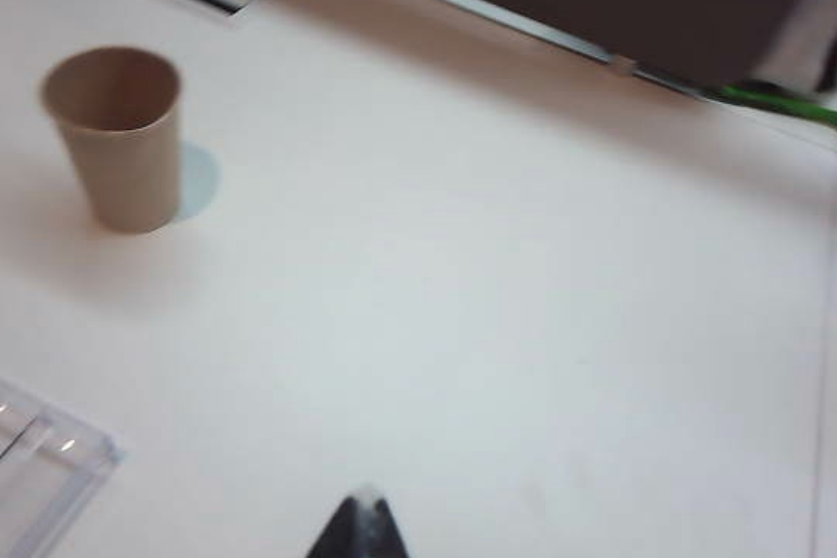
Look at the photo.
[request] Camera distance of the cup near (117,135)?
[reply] 14.4 inches
